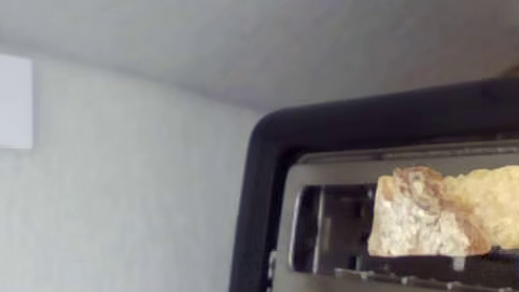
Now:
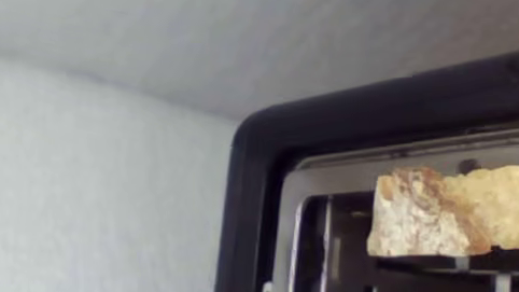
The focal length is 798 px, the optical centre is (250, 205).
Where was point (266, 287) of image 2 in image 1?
[272, 254]
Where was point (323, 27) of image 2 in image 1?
[330, 36]
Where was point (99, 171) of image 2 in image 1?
[142, 155]
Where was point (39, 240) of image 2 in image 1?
[94, 212]
